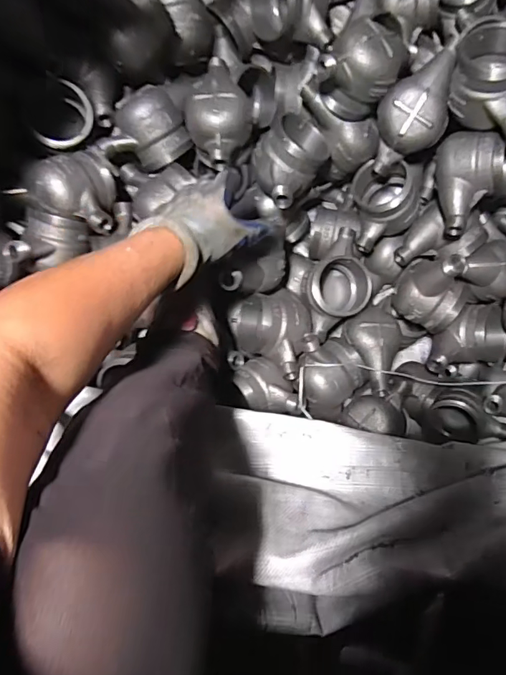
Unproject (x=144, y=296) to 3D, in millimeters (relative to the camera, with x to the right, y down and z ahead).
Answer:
(-81, -30, 361)

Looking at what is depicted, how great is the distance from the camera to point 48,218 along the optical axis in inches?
23.18

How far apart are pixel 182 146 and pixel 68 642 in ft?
1.908

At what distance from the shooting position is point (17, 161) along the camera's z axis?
619 mm

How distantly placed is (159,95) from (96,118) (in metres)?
0.082

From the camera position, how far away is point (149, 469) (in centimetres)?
23.2

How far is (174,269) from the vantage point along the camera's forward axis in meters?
0.394

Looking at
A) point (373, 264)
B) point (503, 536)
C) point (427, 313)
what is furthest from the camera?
point (373, 264)

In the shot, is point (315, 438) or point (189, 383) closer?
point (189, 383)

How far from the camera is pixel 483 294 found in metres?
0.631

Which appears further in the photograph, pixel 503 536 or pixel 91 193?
pixel 91 193

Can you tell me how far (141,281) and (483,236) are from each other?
487mm

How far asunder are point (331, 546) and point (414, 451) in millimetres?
166

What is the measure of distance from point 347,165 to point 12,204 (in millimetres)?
431

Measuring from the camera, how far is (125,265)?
1.135 ft

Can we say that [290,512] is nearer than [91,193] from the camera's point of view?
Yes

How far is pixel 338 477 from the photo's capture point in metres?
0.499

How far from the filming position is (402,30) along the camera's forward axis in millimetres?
633

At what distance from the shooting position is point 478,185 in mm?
547

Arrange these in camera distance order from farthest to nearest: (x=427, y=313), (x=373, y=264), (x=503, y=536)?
(x=373, y=264), (x=427, y=313), (x=503, y=536)

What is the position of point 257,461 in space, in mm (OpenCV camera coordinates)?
(6, 138, 509)

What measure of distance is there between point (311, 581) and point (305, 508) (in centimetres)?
7.1

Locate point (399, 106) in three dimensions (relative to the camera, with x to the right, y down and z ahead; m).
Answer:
(0.170, -0.266, 0.550)
